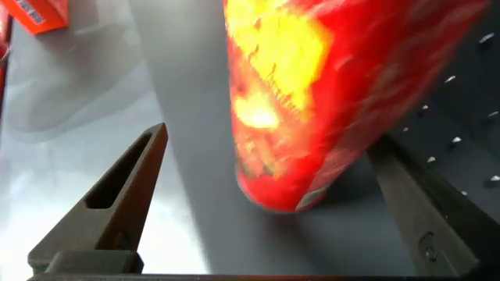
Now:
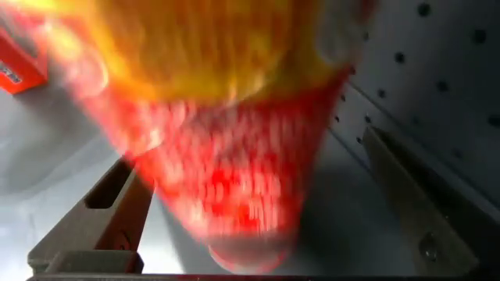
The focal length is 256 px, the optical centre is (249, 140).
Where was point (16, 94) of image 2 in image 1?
[37, 34]
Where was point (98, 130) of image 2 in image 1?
[118, 79]
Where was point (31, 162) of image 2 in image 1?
[53, 104]
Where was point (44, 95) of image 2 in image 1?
[65, 39]
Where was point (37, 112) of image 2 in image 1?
[58, 55]
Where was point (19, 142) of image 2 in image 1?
[41, 83]
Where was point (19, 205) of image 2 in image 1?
[42, 144]
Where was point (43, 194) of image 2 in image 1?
[65, 136]
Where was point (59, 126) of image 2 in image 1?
[81, 72]
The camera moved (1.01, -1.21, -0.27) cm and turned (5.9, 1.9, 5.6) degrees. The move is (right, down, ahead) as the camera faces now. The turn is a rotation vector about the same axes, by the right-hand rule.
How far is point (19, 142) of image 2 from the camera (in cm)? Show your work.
Match in image 1: (41, 83)
Lens distortion: small
With the camera's turn undone = (41, 83) rotated by (-5.9, -1.9, -5.6) degrees = (26, 130)
Parallax in y = 130 - 142 = -12 px
Pixels from centre = 130 - 140 = -10 px
Depth = (focal length · move down - pixels from centre · move ahead) / parallax = (256 · (-1.21) - (-10) · (-0.27)) / (-12) = (-309.76 - 2.7) / (-12) = -312.46 / (-12) = 26.0 cm
